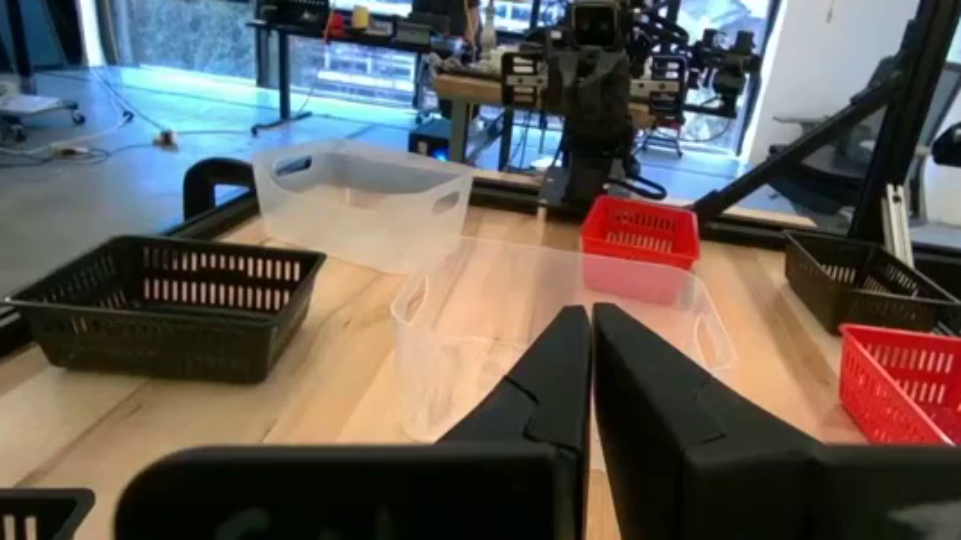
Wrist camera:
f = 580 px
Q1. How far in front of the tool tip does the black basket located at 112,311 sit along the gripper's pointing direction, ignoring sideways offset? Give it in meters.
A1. I'd say 0.201 meters.

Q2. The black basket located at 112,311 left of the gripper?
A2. yes

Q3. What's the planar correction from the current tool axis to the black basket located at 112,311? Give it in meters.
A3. Move the gripper 0.257 meters left and 0.103 meters down.

